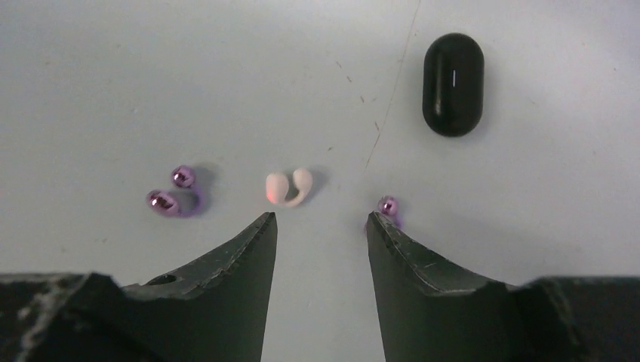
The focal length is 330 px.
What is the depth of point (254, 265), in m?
0.100
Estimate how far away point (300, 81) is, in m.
0.202
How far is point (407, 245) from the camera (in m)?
0.102
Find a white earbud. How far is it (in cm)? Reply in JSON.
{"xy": [276, 179], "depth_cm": 19.2}
